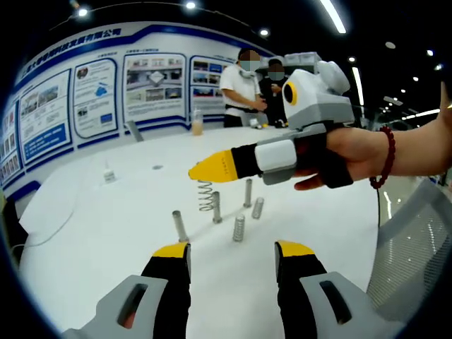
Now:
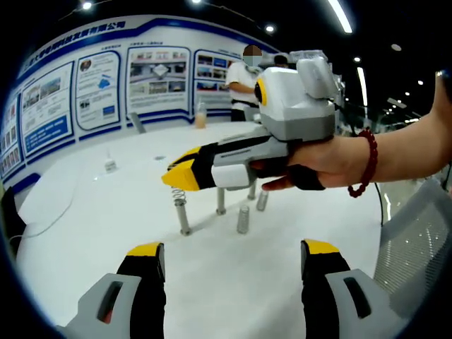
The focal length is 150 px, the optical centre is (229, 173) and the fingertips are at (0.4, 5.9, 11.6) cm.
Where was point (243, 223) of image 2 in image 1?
[238, 232]
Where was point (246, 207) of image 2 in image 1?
[242, 215]
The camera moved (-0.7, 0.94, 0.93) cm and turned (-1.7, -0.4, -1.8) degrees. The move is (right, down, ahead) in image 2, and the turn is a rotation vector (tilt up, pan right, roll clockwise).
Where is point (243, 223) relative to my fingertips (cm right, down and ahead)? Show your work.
In image 1: (238, 232)
Lens distortion: small
With the camera's turn undone = (238, 232) rotated by (1.7, 0.4, 1.8) degrees = (237, 227)
Parallax in x = 237 - 243 = -6 px, too small to triangulate
Depth ≈ 21.6 cm
Right of the camera ≈ 2.0 cm
Down from the camera ≈ 7.7 cm
From the fingertips = (right, down, depth) - fingertips = (2.0, 7.7, 21.6) - (0.4, 5.9, 11.6) = (1.6, 1.8, 10.0) cm
Between the fingers? no
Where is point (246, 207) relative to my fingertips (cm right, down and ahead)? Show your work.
In image 1: (242, 215)
Lens distortion: small
With the camera's turn undone = (242, 215) rotated by (1.7, 0.4, 1.8) degrees = (242, 211)
Parallax in x = 242 - 246 = -4 px, too small to triangulate
Depth ≈ 24.5 cm
Right of the camera ≈ 2.9 cm
Down from the camera ≈ 5.7 cm
From the fingertips = (right, down, depth) - fingertips = (2.9, 5.7, 24.5) - (0.4, 5.9, 11.6) = (2.5, -0.2, 12.9) cm
Between the fingers? no
